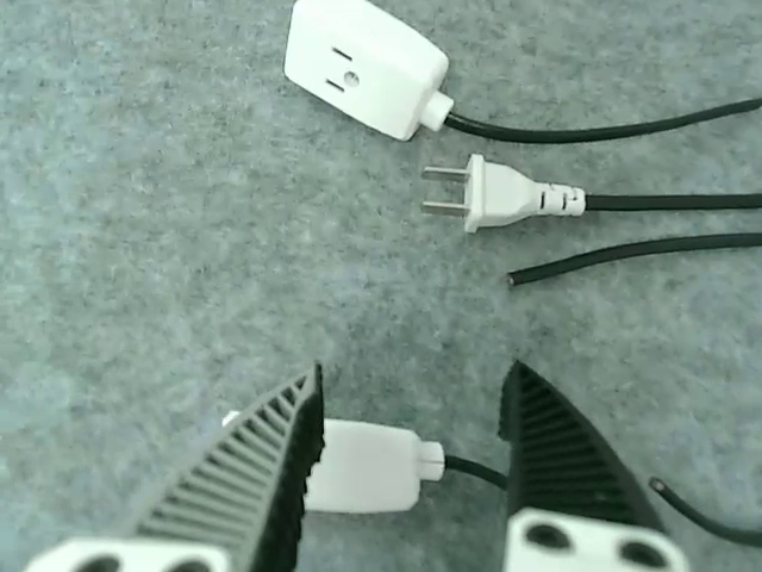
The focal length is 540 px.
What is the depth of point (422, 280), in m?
0.176
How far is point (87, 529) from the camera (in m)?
0.147
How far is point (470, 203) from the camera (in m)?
0.174
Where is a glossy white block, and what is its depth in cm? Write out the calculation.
Pixel: (363, 468)
Endpoints: (371, 511), (381, 426)
Apparent size = √((381 - 371)² + (511 - 426)²) = 86 px
Actual size ≈ 2.0 cm
Depth = focal length · actual size / apparent size = 540 · 2.0 / 86 = 12.6 cm
